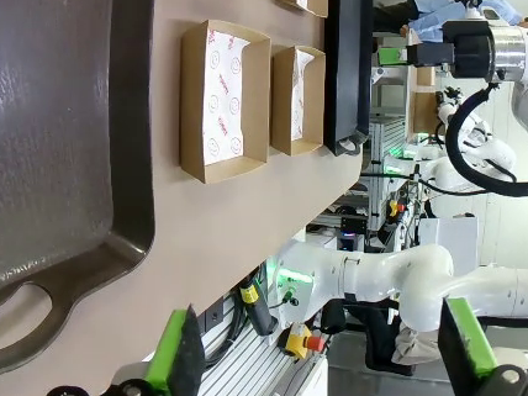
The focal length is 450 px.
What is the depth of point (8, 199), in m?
0.212
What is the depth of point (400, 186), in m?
2.910
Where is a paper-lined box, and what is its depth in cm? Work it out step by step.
Position in the image: (217, 153)
Edge pixels: (225, 22), (225, 178)
Apparent span = 178 - 22 = 156 px
Actual span ≈ 15.5 cm
Distance = focal length · actual span / apparent span = 450 · 15.5 / 156 = 44.7 cm
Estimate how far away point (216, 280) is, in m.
0.474
